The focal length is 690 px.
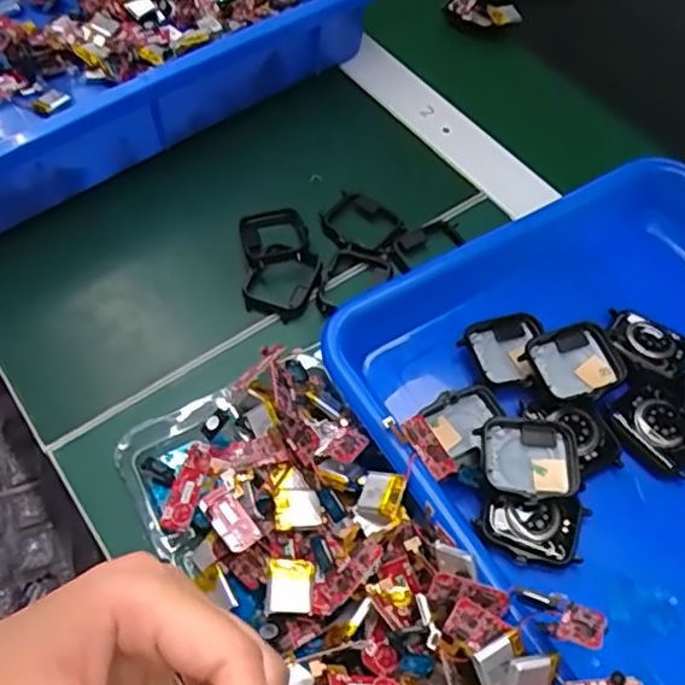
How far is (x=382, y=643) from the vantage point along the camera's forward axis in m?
0.26

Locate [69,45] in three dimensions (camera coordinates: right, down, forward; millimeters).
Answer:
(-197, -214, 495)

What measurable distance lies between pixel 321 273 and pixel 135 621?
0.767 feet

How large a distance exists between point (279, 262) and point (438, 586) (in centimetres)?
20.2

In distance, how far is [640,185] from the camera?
1.245ft

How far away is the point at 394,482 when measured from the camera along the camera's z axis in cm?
28.6

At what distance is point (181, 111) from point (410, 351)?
0.670ft

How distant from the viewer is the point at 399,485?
28.7cm

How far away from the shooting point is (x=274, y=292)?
386 mm

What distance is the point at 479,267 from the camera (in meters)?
0.36

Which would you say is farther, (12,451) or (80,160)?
(12,451)

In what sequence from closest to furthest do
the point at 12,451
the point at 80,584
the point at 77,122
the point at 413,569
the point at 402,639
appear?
the point at 80,584, the point at 402,639, the point at 413,569, the point at 77,122, the point at 12,451

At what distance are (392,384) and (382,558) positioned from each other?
95 mm

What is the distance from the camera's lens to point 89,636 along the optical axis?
7.52 inches

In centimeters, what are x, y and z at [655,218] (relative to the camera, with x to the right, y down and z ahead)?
(17.7, -7.0, 38.9)

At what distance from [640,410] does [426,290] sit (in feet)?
0.39

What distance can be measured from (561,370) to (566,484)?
0.188ft

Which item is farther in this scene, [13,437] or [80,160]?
[13,437]

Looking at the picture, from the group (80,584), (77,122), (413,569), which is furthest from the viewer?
(77,122)

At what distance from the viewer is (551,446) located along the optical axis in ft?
1.02

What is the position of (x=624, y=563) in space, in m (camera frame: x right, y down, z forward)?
(0.121, 0.095, 0.296)

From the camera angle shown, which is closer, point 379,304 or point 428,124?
point 379,304

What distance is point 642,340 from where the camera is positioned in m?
0.34
